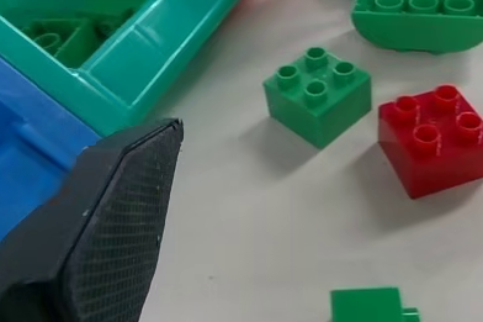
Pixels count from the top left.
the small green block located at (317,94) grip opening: 38 mm
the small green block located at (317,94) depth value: 197 mm
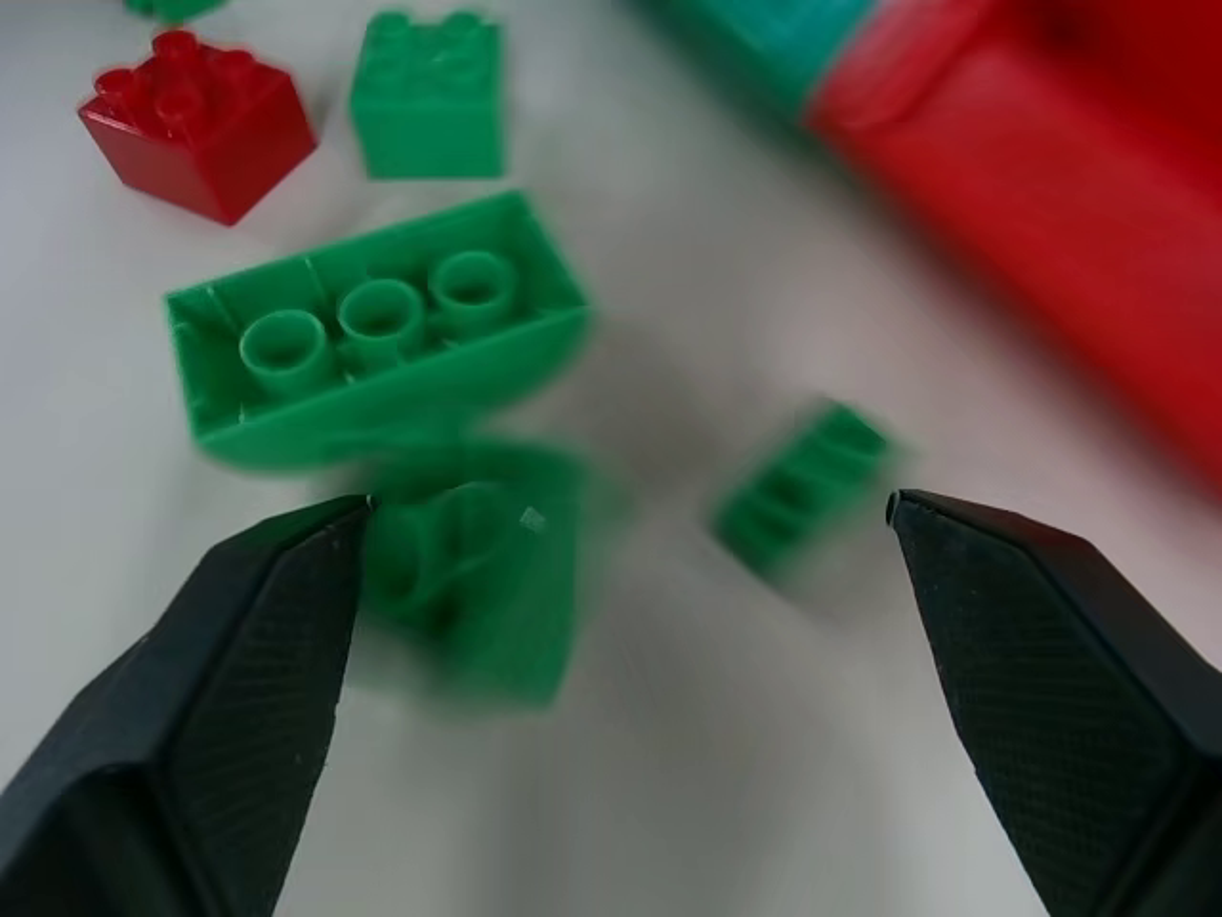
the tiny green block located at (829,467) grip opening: 14 mm
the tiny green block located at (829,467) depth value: 125 mm
